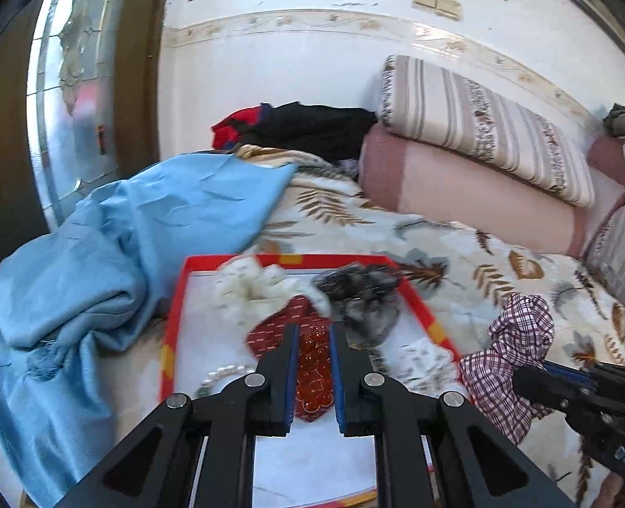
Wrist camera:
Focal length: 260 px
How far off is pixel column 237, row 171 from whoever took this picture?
~55.3 centimeters.
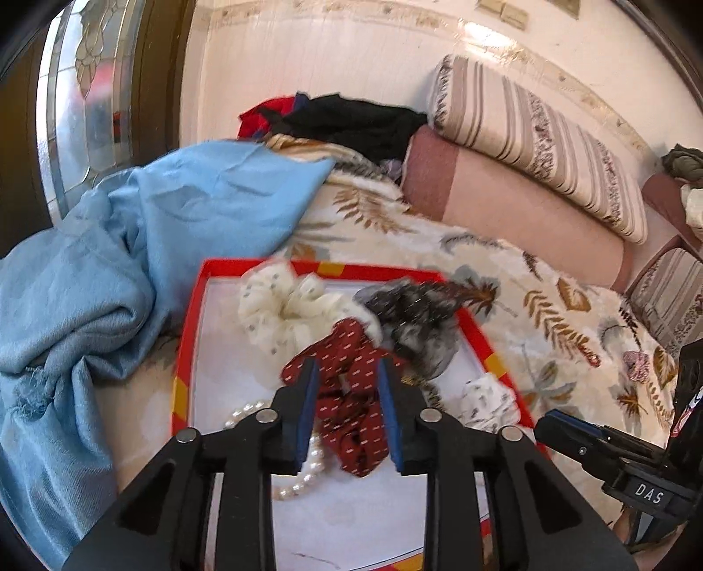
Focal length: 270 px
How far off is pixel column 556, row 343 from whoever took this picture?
~31.6 centimeters.
